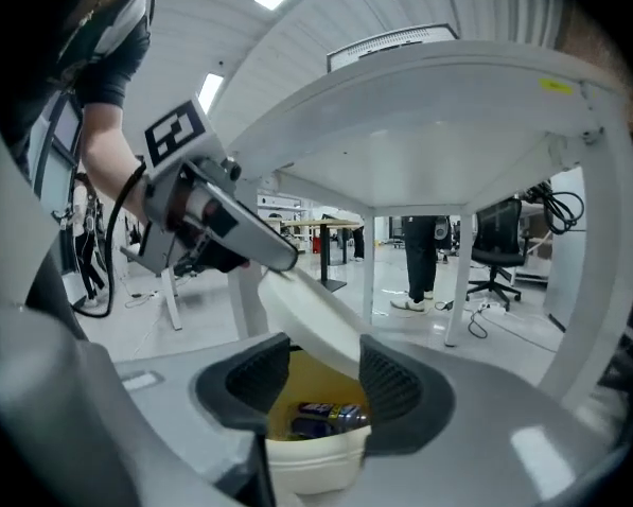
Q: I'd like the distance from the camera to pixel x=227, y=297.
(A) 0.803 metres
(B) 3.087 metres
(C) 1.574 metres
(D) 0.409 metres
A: C
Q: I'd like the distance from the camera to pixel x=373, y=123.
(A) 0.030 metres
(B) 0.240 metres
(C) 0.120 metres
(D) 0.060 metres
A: C
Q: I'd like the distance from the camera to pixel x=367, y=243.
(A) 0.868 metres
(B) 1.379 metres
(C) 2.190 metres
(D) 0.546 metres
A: A
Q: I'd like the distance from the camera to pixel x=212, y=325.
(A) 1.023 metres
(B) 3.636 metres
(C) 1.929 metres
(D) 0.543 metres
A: A
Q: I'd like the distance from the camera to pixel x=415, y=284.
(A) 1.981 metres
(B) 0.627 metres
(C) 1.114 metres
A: C
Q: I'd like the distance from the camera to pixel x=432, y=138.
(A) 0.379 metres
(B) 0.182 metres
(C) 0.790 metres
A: B
